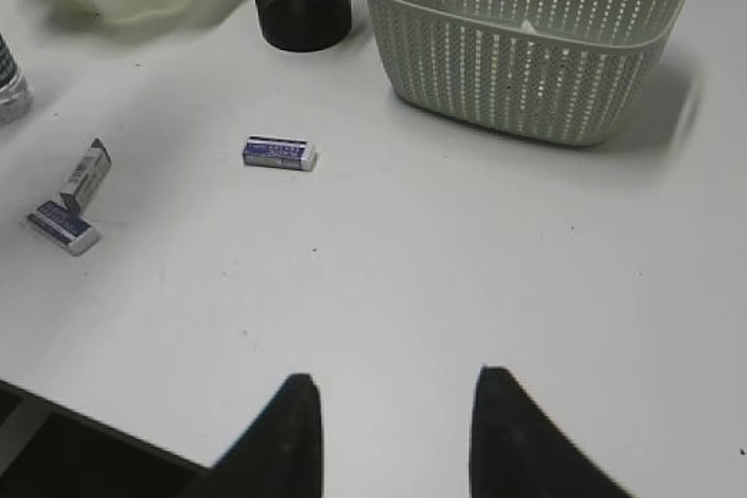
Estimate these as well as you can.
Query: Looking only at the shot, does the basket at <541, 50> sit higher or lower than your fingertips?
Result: The basket at <541, 50> is higher in the shot.
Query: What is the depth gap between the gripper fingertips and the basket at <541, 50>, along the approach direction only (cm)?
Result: 34.7 cm along the approach axis.
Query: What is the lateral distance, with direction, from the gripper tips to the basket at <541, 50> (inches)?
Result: For the basket at <541, 50>: 3.7 in right.
